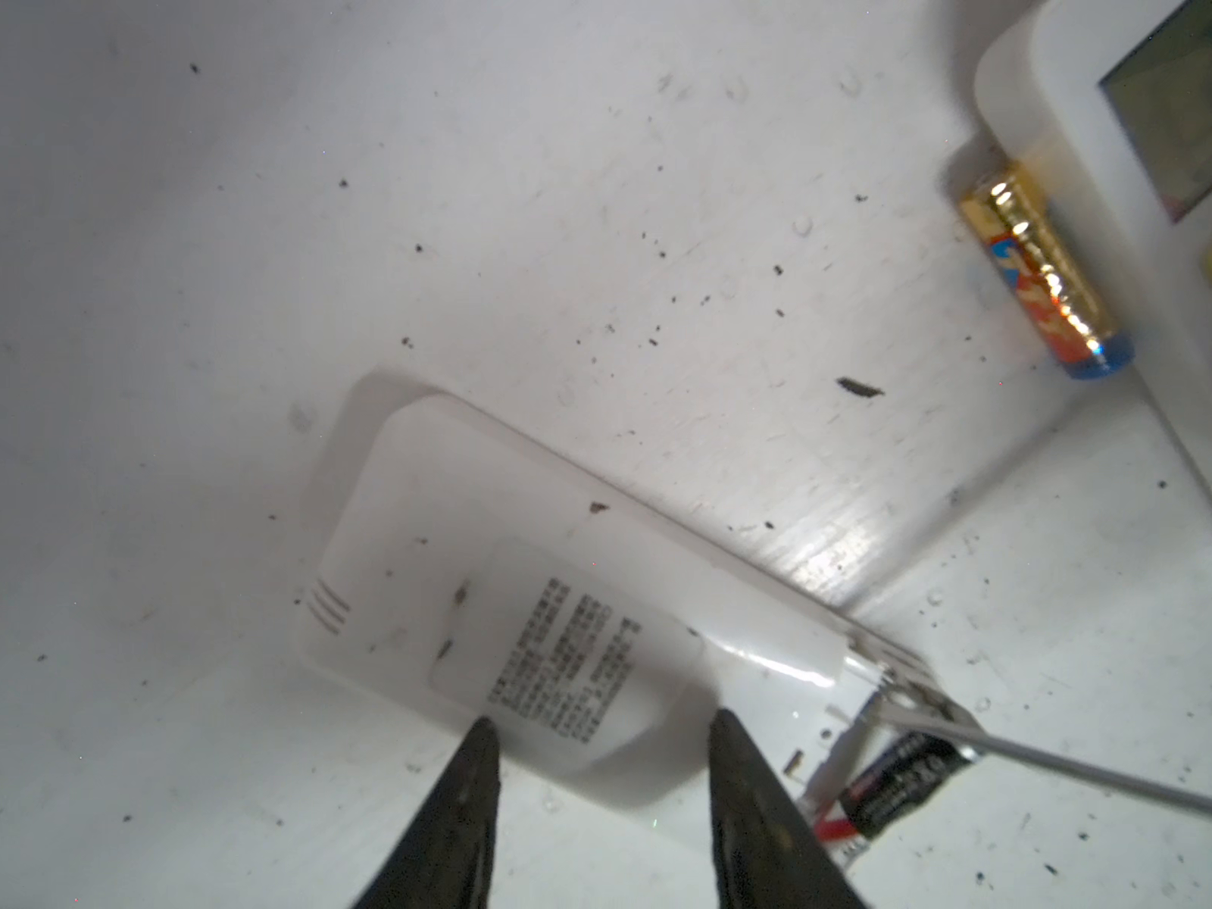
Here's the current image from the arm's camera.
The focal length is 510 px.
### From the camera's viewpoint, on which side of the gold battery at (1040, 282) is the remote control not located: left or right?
Right

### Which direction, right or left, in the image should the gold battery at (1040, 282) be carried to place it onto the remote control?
Left

